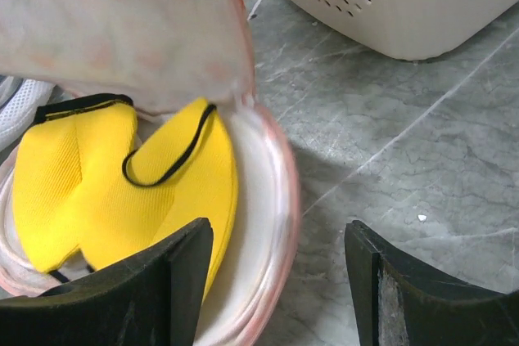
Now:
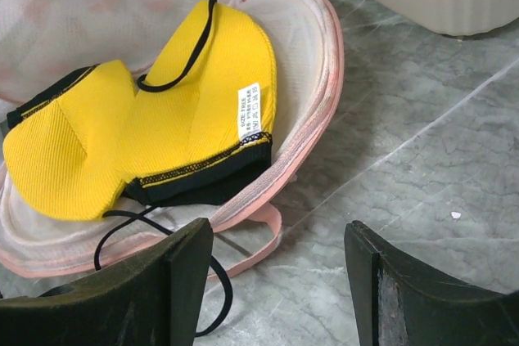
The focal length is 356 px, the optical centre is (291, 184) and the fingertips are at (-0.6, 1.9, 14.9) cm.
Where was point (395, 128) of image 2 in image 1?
[364, 144]
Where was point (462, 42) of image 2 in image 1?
[417, 65]
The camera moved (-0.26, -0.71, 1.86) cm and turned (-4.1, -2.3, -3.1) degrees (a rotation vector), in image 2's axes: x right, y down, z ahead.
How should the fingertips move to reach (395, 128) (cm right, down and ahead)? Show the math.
In image 1: (364, 144)
Lens distortion: small
Corrected for the turn = (364, 144) rotated by (4.1, 2.3, 3.1) degrees = (383, 122)
Shift in x = 383 - 395 = -12 px
Pixels from centre = 383 - 291 = 92 px
Depth = (focal length * move right - pixels from centre * move ahead) / shift = (356 * (-0.26) - 92 * 1.86) / (-12) = (-92.56 - 171.12) / (-12) = -263.68 / (-12) = 22.0 cm
Right of the camera = (x - centre x) * depth / focal length = (395 - 291) * 22.0 / 356 = 6.4 cm
Down from the camera = (y - centre y) * depth / focal length = (128 - 184) * 22.0 / 356 = -3.5 cm
From the fingertips = (right, down, depth) - fingertips = (6.4, -3.5, 22.0) - (-0.6, 1.9, 14.9) = (7.0, -5.4, 7.1) cm
Between the fingers? no
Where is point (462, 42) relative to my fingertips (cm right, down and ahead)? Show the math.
In image 1: (417, 65)
Lens distortion: small
Corrected for the turn = (417, 65) rotated by (4.1, 2.3, 3.1) degrees = (444, 42)
Shift in x = 444 - 462 = -18 px
Pixels from centre = 444 - 291 = 153 px
Depth = (focal length * move right - pixels from centre * move ahead) / shift = (356 * (-0.26) - 153 * 1.86) / (-18) = (-92.56 - 284.58) / (-18) = -377.14 / (-18) = 21.0 cm
Right of the camera ~ 10.2 cm
Down from the camera ~ -8.5 cm
From the fingertips = (right, down, depth) - fingertips = (10.2, -8.5, 21.0) - (-0.6, 1.9, 14.9) = (10.8, -10.4, 6.1) cm
Between the fingers? no
